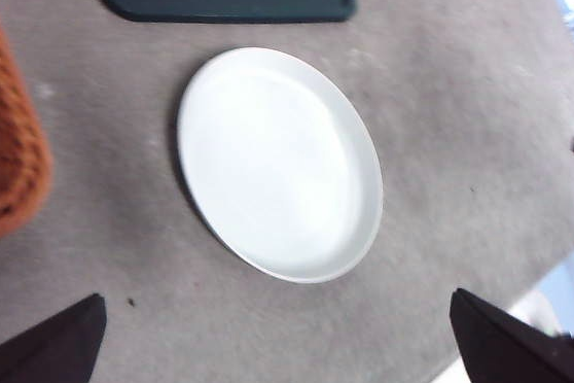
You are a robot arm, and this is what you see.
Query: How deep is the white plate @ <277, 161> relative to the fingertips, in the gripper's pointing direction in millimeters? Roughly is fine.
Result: 250 millimetres
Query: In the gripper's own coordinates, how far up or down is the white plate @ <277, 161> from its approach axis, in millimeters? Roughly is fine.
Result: down 35 millimetres
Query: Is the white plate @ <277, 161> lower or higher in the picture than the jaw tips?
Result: higher
